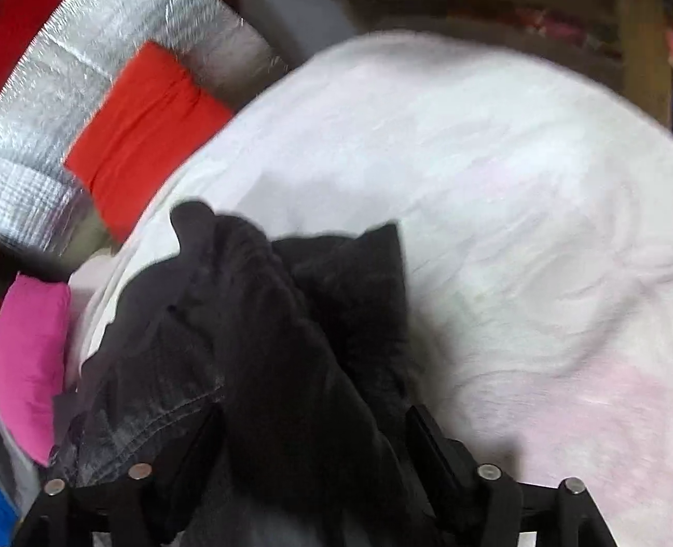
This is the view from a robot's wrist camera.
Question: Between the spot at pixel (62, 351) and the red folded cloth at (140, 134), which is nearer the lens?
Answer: Looking at the red folded cloth at (140, 134) and the spot at pixel (62, 351), the camera sits closer to the spot at pixel (62, 351).

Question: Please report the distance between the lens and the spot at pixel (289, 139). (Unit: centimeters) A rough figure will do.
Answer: The estimated depth of the spot at pixel (289, 139) from the camera is 32cm.

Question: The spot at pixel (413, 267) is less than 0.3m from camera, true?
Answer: yes

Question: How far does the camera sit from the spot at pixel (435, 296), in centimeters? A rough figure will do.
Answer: The spot at pixel (435, 296) appears at a camera distance of 15cm.

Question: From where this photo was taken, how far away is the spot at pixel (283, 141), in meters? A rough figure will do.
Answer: Seen from the camera, the spot at pixel (283, 141) lies at a depth of 0.33m.

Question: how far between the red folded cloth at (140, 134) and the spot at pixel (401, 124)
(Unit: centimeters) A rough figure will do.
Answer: Measured point to point, the red folded cloth at (140, 134) and the spot at pixel (401, 124) are 65cm apart.

